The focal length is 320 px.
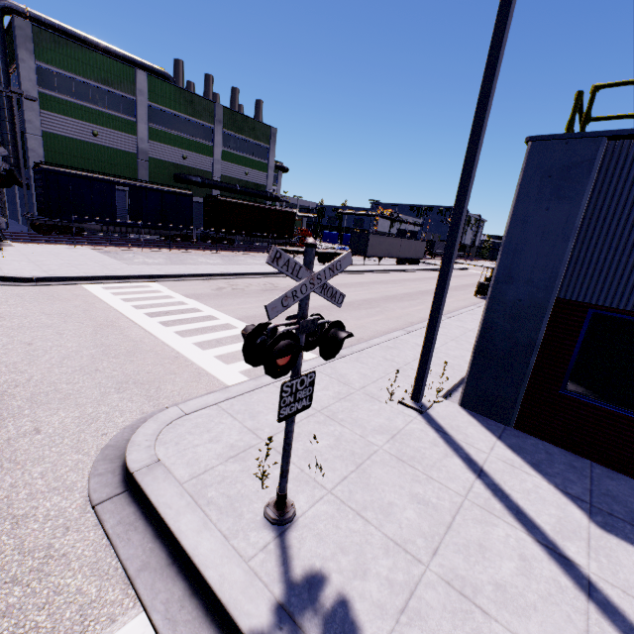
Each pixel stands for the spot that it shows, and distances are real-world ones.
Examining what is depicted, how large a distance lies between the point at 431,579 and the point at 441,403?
148 inches

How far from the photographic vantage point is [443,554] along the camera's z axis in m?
3.30

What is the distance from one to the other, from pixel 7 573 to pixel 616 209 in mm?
8514

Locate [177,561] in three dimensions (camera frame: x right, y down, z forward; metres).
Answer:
(-1.36, 2.38, 3.10)

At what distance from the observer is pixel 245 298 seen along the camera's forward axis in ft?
46.4

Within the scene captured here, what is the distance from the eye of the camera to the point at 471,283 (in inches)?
1267

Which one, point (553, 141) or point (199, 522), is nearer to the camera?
point (199, 522)

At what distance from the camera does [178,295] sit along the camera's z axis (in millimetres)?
13211

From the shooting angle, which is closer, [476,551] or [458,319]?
[476,551]

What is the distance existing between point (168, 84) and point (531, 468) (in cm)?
4008

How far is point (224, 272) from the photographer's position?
1838 centimetres

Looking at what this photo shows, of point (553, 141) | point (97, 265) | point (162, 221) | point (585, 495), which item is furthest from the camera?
point (162, 221)

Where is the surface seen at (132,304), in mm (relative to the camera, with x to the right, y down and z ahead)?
(-6538, -438, 11219)

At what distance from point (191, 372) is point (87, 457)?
9.00 feet

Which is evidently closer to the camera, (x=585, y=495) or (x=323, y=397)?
(x=585, y=495)

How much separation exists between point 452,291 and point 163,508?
24911 millimetres

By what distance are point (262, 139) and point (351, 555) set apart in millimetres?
45007

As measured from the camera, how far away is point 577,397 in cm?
535

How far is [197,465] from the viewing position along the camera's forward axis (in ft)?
13.3

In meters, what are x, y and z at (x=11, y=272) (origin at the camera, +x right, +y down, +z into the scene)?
(-11.92, -1.72, 12.36)

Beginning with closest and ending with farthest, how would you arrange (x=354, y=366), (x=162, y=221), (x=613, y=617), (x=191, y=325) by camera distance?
(x=613, y=617), (x=354, y=366), (x=191, y=325), (x=162, y=221)

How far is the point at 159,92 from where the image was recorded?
99.8 feet

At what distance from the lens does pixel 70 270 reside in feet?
45.9
